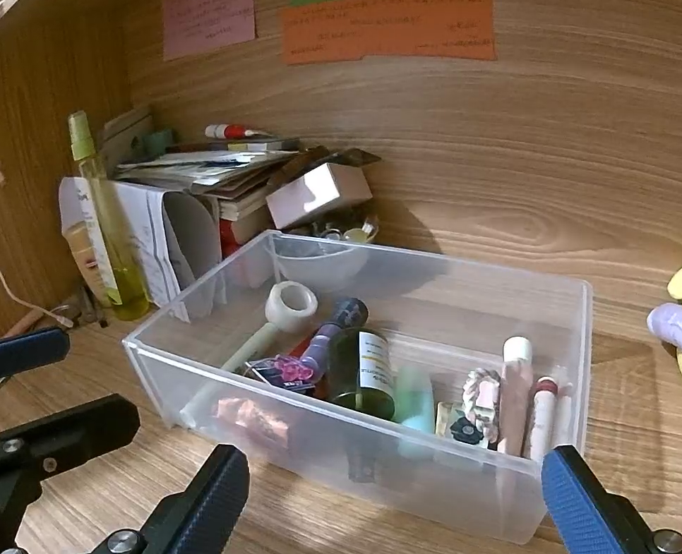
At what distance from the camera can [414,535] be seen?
0.196 m

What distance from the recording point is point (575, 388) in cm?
18.6

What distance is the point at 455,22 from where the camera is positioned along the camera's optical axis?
31.8 cm

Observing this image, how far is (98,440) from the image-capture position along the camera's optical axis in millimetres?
122

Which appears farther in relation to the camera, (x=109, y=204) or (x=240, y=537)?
(x=109, y=204)

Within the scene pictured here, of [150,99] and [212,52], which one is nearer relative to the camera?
[212,52]

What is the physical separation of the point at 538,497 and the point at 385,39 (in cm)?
37.1

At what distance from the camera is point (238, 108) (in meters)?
0.460

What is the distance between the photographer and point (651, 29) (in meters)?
0.237

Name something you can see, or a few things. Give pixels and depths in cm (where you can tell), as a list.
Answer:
- clear plastic bin [570,322]
- dark green bottle [366,372]: 24.6 cm

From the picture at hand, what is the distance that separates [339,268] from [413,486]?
7.60 inches

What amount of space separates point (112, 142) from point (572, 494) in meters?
0.521

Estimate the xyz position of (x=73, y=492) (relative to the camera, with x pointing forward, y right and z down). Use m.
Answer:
(0.235, -0.192, 0.139)

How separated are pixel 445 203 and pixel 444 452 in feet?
0.929

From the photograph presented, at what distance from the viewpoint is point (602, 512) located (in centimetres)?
7.0

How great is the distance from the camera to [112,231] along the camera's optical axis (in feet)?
1.271

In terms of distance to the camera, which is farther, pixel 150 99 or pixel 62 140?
pixel 150 99

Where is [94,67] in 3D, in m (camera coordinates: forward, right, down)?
(0.460, -0.326, -0.284)
